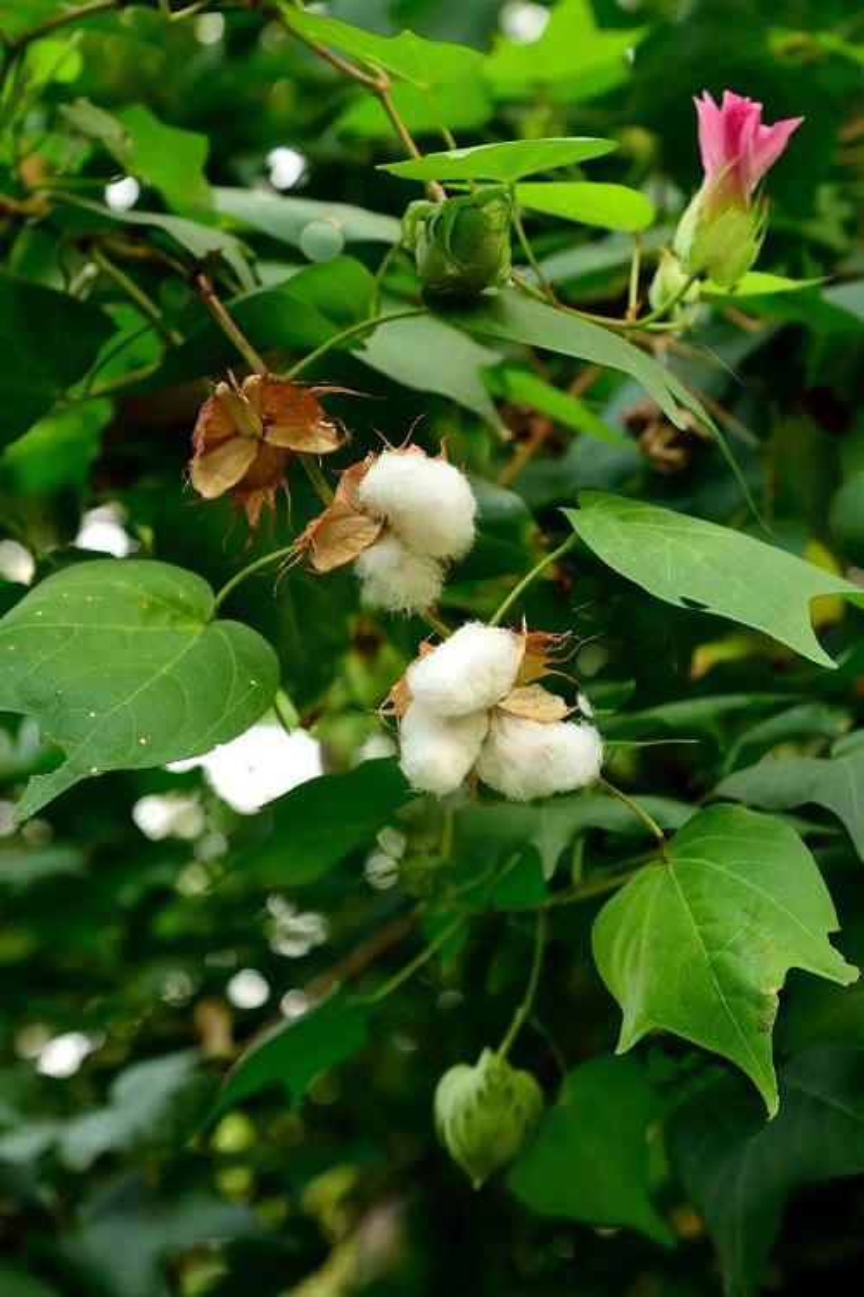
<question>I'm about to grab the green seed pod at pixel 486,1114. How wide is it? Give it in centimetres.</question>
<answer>I'd put it at 3.2 cm.</answer>
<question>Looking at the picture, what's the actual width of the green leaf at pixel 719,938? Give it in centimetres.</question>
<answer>Somewhere near 6.8 cm.</answer>
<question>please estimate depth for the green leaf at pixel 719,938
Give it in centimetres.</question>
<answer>Close to 54.0 cm.</answer>
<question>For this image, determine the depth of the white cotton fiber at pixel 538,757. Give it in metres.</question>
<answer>Close to 0.534 m.</answer>
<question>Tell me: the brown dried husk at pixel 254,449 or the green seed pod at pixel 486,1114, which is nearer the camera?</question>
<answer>The nearer one is the brown dried husk.</answer>
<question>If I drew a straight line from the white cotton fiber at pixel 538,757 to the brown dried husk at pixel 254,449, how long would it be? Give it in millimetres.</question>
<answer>approx 128 mm</answer>
